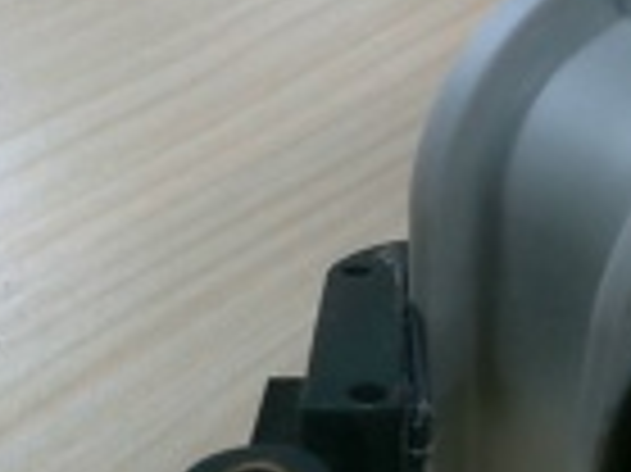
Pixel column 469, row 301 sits 8.3 centimeters from the camera.
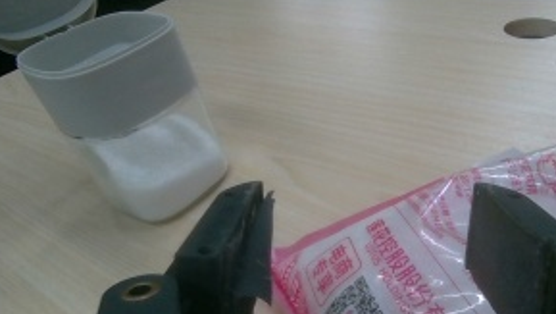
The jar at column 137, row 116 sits 23.0 centimeters from the camera.
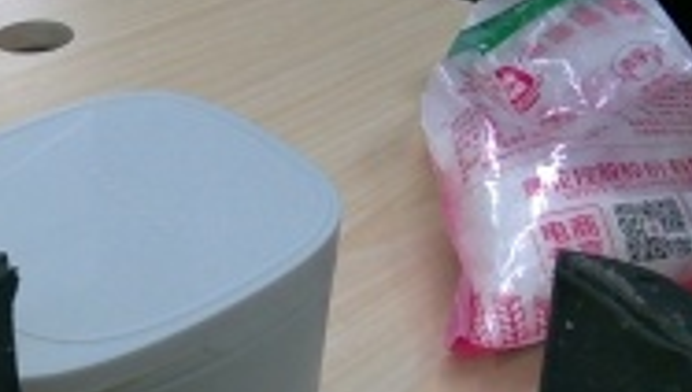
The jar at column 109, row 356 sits 11.8 centimeters from the camera.
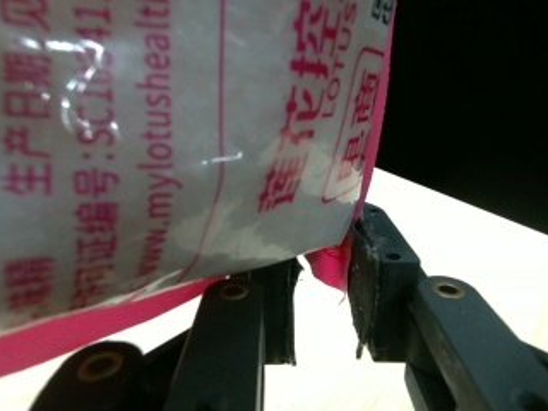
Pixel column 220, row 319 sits 6.4 centimeters from the camera.
